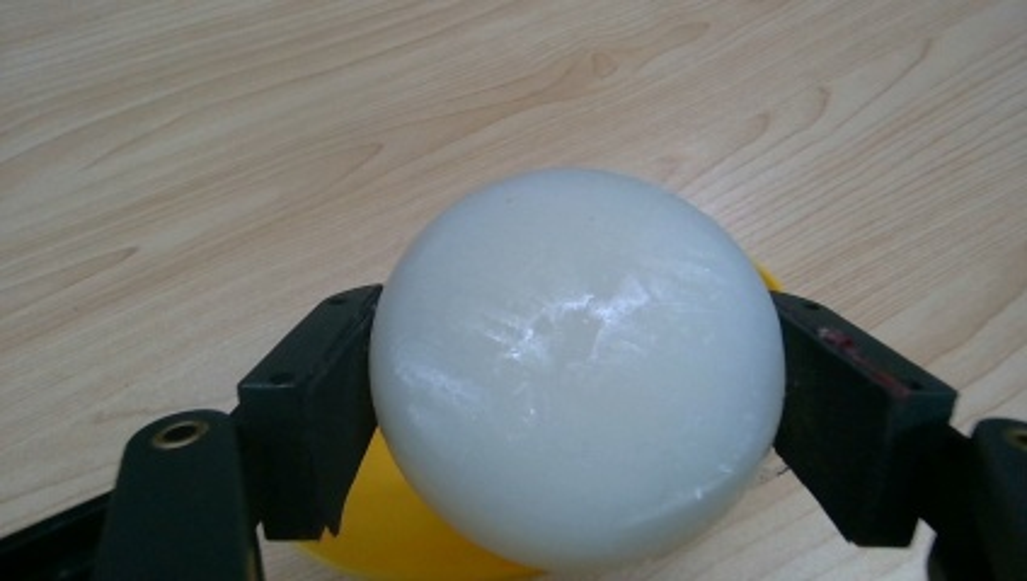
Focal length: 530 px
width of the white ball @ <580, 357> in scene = 60 mm
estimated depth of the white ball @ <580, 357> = 74 mm
